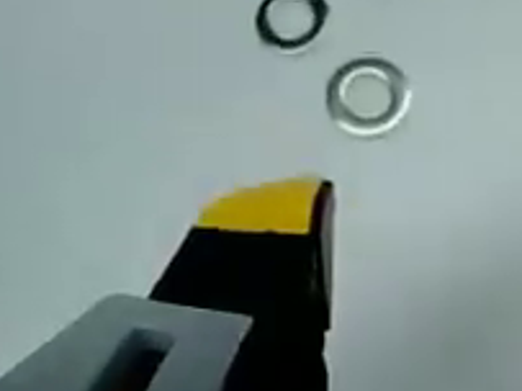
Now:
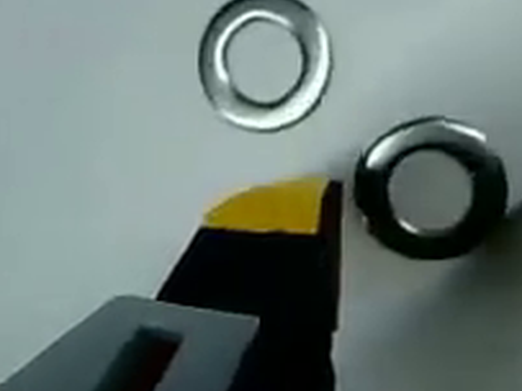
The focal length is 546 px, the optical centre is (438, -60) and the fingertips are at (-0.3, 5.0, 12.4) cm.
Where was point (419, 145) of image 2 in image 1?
[365, 74]
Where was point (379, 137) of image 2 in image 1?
[346, 69]
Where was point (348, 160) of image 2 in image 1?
[327, 80]
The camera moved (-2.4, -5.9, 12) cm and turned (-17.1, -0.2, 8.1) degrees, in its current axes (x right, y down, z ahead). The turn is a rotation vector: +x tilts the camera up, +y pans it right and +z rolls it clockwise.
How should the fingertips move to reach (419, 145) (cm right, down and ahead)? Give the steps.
Match in image 1: (365, 74)
Lens distortion: small
Without the rotation = (365, 74) rotated by (17.1, 0.2, -8.1) degrees = (377, -83)
Parallax in y = -83 - 145 = -228 px
Pixels from centre = -83 - (-60) = -23 px
Depth = (focal length · move down - pixels from centre · move ahead) / parallax = (546 · (-5.9) - (-23) · 12) / (-228) = (-3221.4 - (-276)) / (-228) = -2945.4 / (-228) = 12.9 cm
Right of the camera ≈ -0.5 cm
Down from the camera ≈ 5.1 cm
From the fingertips = (right, down, depth) - fingertips = (-0.5, 5.1, 12.9) - (-0.3, 5.0, 12.4) = (-0.2, 0.1, 0.5) cm
Would the fingertips close on that exact spot? yes
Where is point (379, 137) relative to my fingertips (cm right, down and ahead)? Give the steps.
Match in image 1: (346, 69)
Lens distortion: small
Without the rotation = (346, 69) rotated by (17.1, 0.2, -8.1) degrees = (358, -85)
Parallax in y = -85 - 137 = -222 px
Pixels from centre = -85 - (-60) = -25 px
Depth = (focal length · move down - pixels from centre · move ahead) / parallax = (546 · (-5.9) - (-25) · 12) / (-222) = (-3221.4 - (-300)) / (-222) = -2921.4 / (-222) = 13.2 cm
Right of the camera ≈ -1.5 cm
Down from the camera ≈ 5.0 cm
From the fingertips = (right, down, depth) - fingertips = (-1.5, 5.0, 13.2) - (-0.3, 5.0, 12.4) = (-1.2, 0.0, 0.8) cm
Would the fingertips close on that exact spot? maybe
